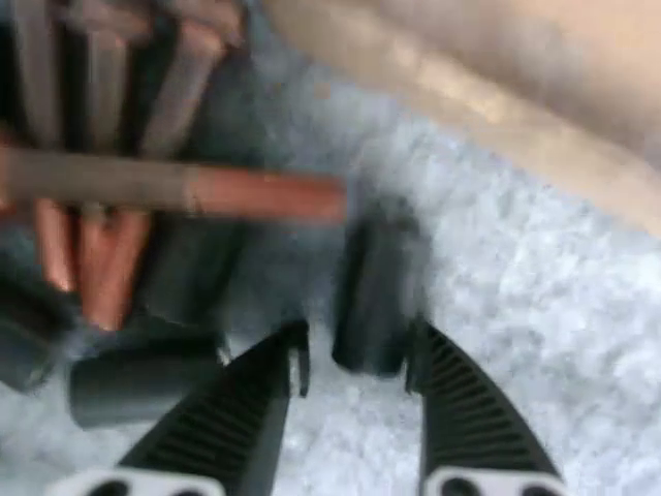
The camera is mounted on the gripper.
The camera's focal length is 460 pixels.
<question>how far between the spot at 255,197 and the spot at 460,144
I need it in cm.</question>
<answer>5.3</answer>
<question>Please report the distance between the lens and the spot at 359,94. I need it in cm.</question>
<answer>11.3</answer>
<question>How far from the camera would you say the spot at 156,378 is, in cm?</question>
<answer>10.9</answer>
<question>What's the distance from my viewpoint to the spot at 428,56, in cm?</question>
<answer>11.2</answer>
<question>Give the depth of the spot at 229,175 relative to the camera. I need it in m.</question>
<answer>0.101</answer>
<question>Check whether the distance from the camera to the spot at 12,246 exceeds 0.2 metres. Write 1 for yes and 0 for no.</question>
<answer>0</answer>
